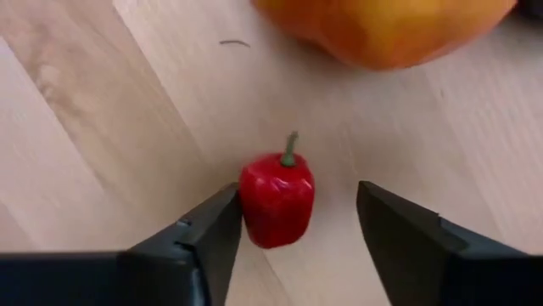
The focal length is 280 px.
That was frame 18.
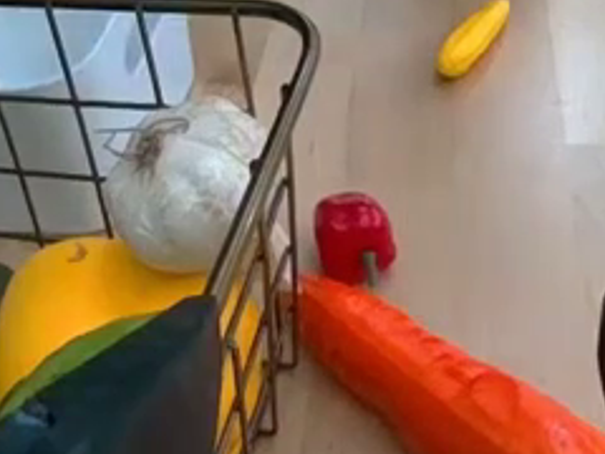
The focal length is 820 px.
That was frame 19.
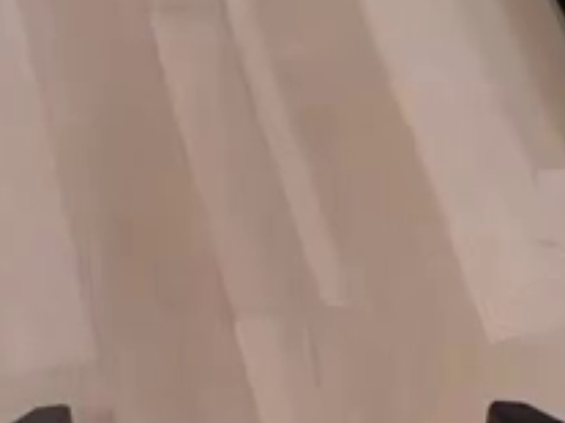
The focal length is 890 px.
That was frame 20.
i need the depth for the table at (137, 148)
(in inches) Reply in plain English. Approximately 12.9 inches.
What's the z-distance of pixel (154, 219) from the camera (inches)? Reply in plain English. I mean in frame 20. It's 12.4 inches away.
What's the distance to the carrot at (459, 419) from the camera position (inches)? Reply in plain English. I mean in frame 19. Roughly 9.2 inches from the viewpoint.
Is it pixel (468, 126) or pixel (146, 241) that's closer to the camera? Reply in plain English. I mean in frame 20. Pixel (146, 241) is closest.
